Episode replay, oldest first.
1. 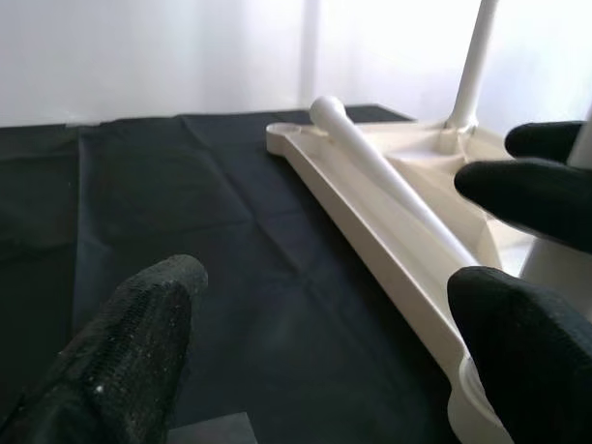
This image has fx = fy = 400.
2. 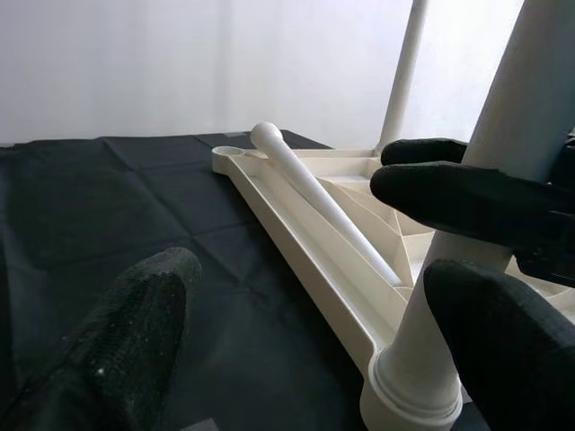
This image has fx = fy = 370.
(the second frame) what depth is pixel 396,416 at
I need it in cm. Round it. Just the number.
19

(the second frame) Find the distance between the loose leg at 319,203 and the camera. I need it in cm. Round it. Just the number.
38

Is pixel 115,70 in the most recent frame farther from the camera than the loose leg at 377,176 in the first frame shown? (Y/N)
Y

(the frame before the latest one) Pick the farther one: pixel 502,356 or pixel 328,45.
pixel 328,45

